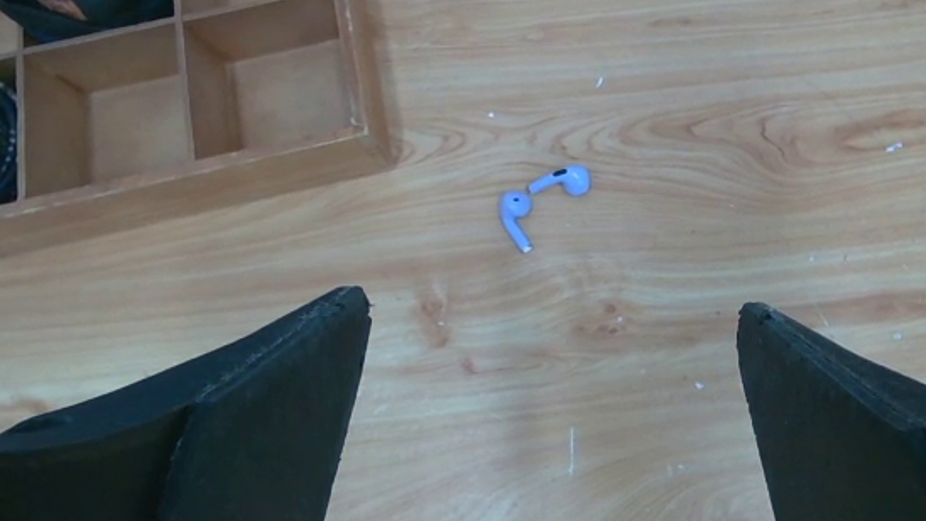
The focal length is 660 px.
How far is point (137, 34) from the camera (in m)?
0.34
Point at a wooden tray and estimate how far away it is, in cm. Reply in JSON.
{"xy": [245, 97], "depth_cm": 37.9}
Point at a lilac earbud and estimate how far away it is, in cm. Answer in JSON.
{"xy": [516, 205], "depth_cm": 34.9}
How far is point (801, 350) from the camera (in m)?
0.11
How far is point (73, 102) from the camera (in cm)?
36.8
